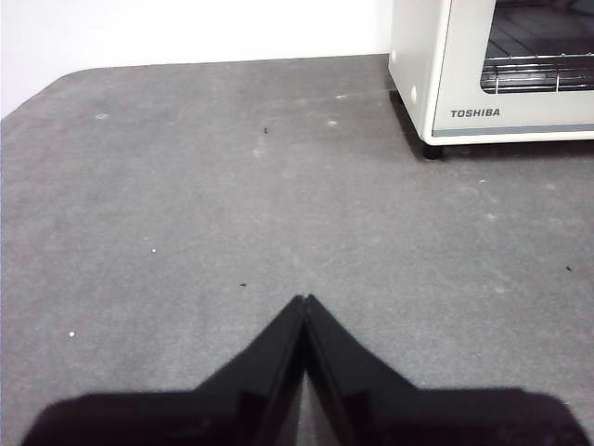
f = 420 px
nearer to lens (point (x=232, y=43) / point (x=76, y=212)) = point (x=76, y=212)
distance between point (x=348, y=166) and point (x=137, y=245) (centimeters) = 20.0
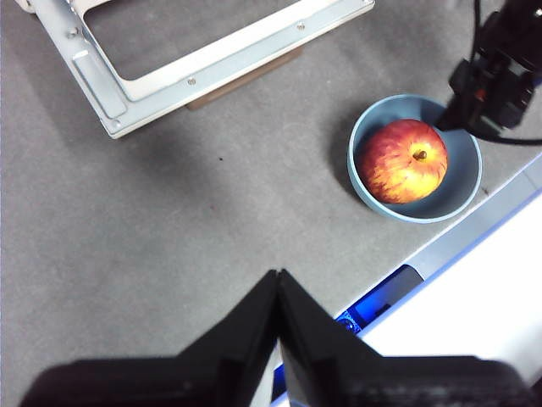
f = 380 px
nearer to lens (point (x=506, y=359) / point (x=163, y=337)) = point (x=163, y=337)
distance between point (x=423, y=212) and point (x=251, y=299) (centimeters) = 30.0
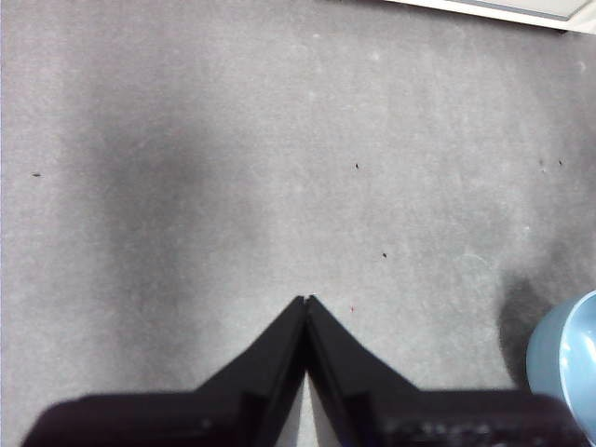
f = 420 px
nearer to lens (point (x=165, y=28) / point (x=532, y=216)) = point (x=165, y=28)
distance between point (x=331, y=15) and point (x=400, y=72) (centimeters) = 7.7
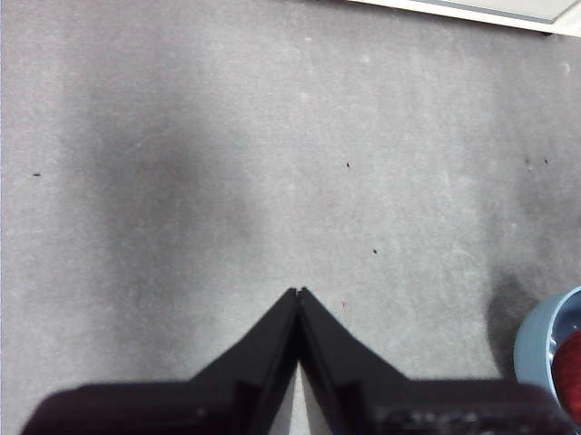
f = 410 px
nearer to lens (point (x=256, y=384) / point (x=35, y=110)) = point (x=256, y=384)
distance between point (x=35, y=110) and point (x=450, y=234) (centimeters) = 32.0
